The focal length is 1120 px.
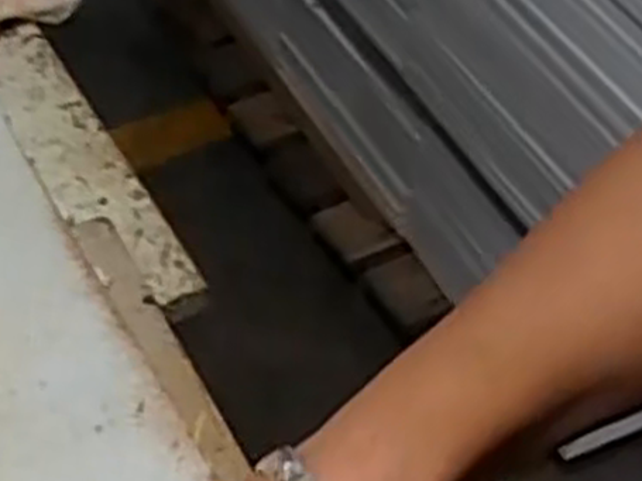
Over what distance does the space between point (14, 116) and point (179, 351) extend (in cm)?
19.5

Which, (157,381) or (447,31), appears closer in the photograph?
(157,381)

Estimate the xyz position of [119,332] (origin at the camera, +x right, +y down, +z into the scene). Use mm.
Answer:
(-91, 42, 500)

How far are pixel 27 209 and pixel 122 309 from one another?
8.5 cm

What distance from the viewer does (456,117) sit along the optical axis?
1.304 meters

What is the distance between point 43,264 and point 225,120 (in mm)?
1322

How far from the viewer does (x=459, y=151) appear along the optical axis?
136.7 centimetres

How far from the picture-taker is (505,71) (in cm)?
119.8

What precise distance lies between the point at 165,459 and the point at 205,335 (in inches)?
43.85

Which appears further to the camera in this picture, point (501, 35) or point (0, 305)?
point (501, 35)

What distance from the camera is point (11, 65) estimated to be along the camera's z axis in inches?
25.30

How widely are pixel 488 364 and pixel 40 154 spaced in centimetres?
32.8

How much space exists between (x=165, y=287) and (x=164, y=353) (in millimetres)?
49

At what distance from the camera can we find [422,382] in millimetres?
335

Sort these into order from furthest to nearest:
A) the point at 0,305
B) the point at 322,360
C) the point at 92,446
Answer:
the point at 322,360
the point at 0,305
the point at 92,446

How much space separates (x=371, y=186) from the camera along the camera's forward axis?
165.3 cm

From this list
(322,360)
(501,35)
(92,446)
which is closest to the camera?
(92,446)

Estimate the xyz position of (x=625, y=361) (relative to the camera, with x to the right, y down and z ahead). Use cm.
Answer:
(9.0, 3.6, 35.2)

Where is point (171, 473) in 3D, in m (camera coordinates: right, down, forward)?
(-0.061, 0.096, 0.456)

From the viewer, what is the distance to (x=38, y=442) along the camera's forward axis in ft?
1.504

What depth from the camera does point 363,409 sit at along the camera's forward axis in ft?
1.095

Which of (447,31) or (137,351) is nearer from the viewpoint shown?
(137,351)

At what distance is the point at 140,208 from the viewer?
568mm
